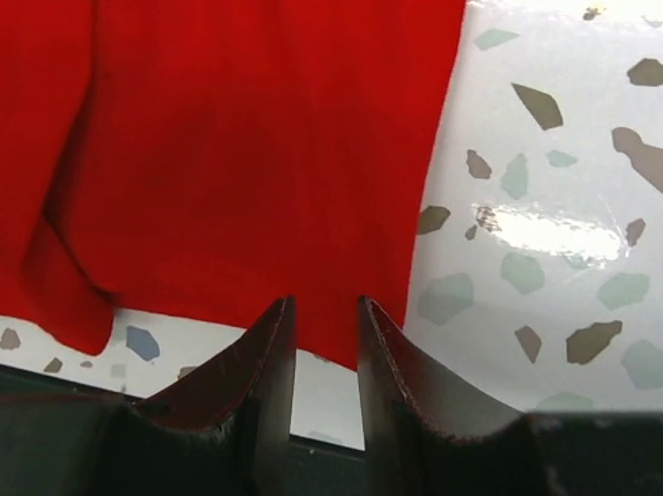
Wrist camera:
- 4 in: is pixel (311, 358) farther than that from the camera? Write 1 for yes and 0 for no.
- 1
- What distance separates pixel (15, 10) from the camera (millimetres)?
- Roughly 170 mm.
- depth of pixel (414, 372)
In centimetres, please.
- Depth: 9.3 cm.
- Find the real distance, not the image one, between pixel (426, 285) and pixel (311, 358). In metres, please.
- It comes to 0.050 m.
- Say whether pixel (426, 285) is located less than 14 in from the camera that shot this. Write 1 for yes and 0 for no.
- 1
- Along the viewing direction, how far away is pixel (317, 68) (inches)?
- I'd estimate 6.3 in.
